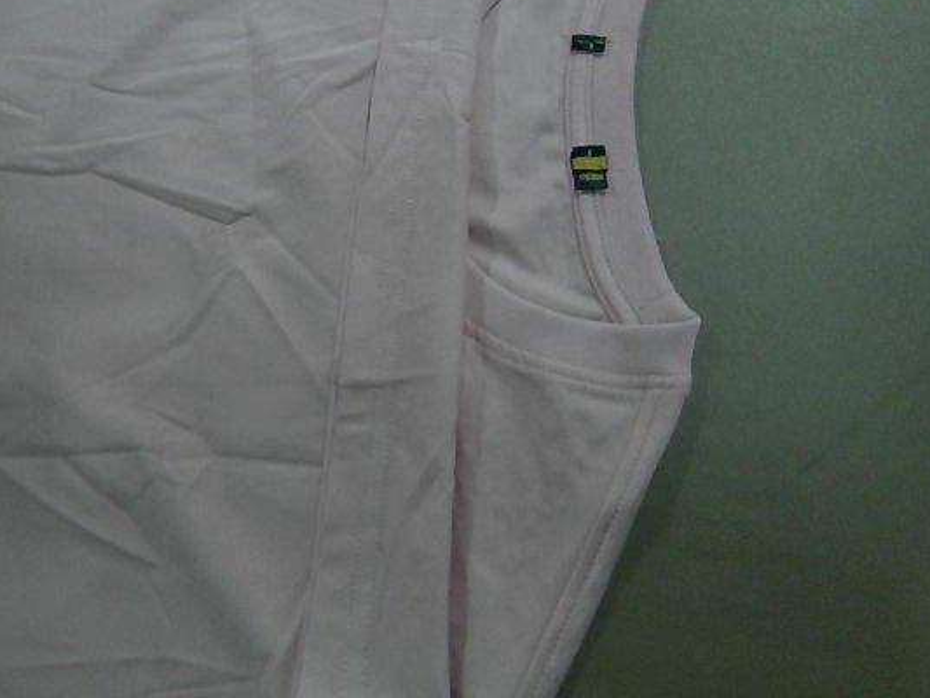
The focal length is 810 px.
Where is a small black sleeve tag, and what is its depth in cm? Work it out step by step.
Pixel: (588, 157)
Edge pixels: (588, 145), (588, 191)
Size in pixels = 191 - 145 = 46 px
True size ≈ 1.7 cm
Distance from the camera = focal length * true size / size in pixels = 810 * 1.7 / 46 = 29.9 cm
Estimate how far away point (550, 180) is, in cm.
28.5
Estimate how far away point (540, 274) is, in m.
0.275
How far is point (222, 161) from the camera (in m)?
0.313
